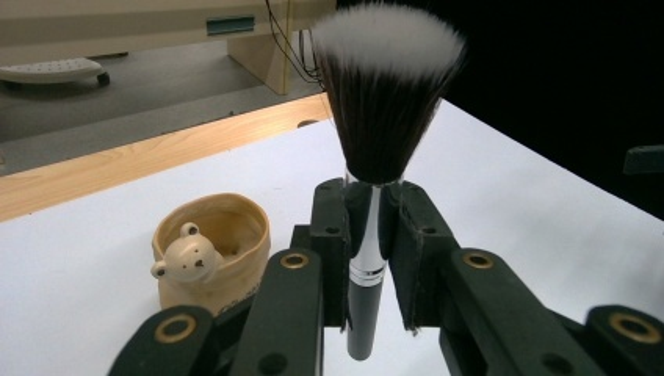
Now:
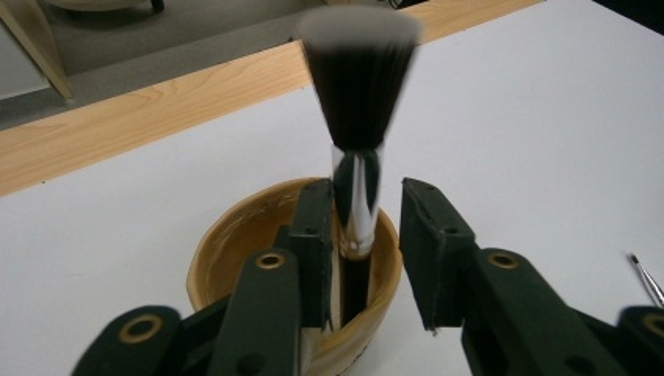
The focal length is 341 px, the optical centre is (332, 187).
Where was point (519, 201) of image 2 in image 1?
hidden
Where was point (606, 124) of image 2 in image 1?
[433, 172]
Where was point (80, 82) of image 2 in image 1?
[13, 148]
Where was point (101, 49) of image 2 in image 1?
[39, 118]
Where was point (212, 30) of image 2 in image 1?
[156, 104]
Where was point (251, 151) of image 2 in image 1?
[191, 191]
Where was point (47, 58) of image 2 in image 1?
out of view
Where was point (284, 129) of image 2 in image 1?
[215, 177]
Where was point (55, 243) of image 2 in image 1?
[41, 253]
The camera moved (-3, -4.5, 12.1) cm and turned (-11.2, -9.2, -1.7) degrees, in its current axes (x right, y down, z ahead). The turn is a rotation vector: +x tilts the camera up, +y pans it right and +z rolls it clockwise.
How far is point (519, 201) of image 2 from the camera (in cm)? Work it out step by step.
In image 1: hidden, so can't triangulate
Estimated depth: about 23.7 cm
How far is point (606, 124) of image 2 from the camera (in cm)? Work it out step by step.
In image 1: (433, 172)
Lens distortion: small
With the camera's turn undone = (433, 172) rotated by (11.2, 9.2, 1.7) degrees = (502, 105)
Shift in x = 502 - 606 = -104 px
Pixels from centre = 502 - 332 = 170 px
Depth = (focal length * move right - pixels from centre * move ahead) / shift = (341 * (-3) - 170 * 12.1) / (-104) = (-1023 - 2057) / (-104) = -3080 / (-104) = 29.6 cm
